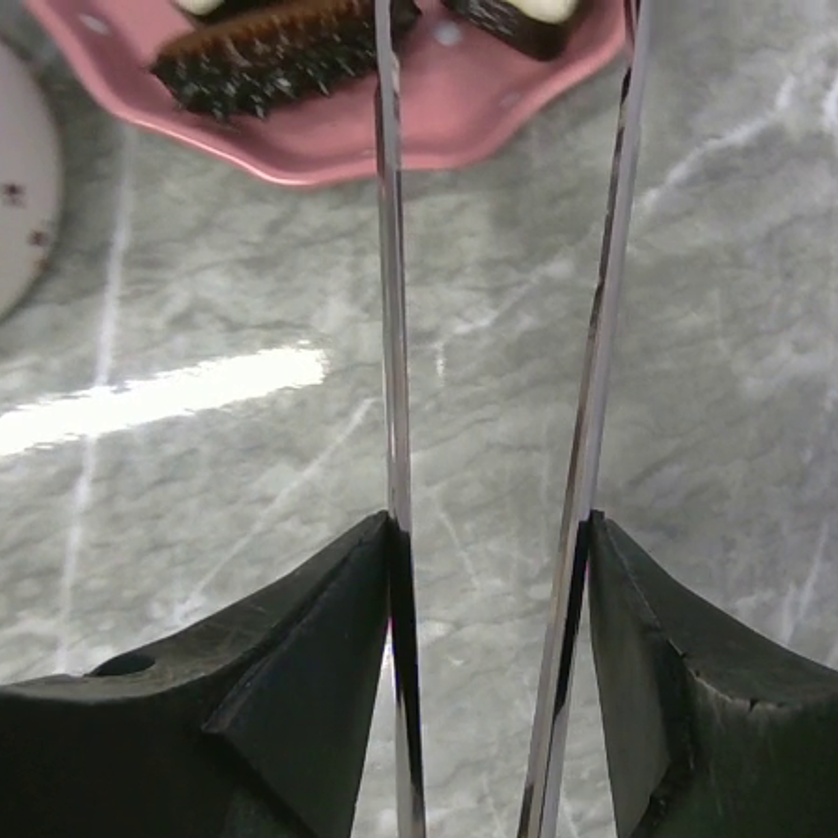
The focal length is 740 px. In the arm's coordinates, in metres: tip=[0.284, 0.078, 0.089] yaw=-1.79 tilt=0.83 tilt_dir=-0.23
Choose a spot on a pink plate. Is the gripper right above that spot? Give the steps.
Pink plate: at (469, 88)
Where the gripper would land: (497, 489)
Error right in the image ≈ -0.008 m
Error up in the image ≈ 0.121 m
Image right, in the arm's axes = (cos(yaw), sin(yaw)) = (cos(-1.79), sin(-1.79)) = (-0.217, -0.976)
Image up, in the arm's axes = (-sin(yaw), cos(yaw)) = (0.976, -0.217)
Move = error right × image right + error up × image up = -0.008 × (-0.217, -0.976) + 0.121 × (0.976, -0.217) = (0.120, -0.018) m
Goal = tip + move = (0.284, 0.078) + (0.120, -0.018) = (0.404, 0.060) m
Length of the move = √(0.120² + (-0.018)²) = 0.121 m
Lined up (within 0.02 m)? 0.121 ≥ 0.02, so no
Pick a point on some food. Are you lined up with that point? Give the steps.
Food: at (279, 55)
Where the gripper would land: (497, 489)
Error right in the image ≈ -0.056 m
Error up in the image ≈ 0.119 m
Image right, in the arm's axes = (cos(yaw), sin(yaw)) = (cos(-1.79), sin(-1.79)) = (-0.217, -0.976)
Image up, in the arm's axes = (-sin(yaw), cos(yaw)) = (0.976, -0.217)
Move = error right × image right + error up × image up = -0.056 × (-0.217, -0.976) + 0.119 × (0.976, -0.217) = (0.128, 0.029) m
Goal = tip + move = (0.284, 0.078) + (0.128, 0.029) = (0.412, 0.107) m
Length of the move = √(0.128² + 0.029²) = 0.131 m
Lined up (within 0.02 m)? 0.131 ≥ 0.02, so no
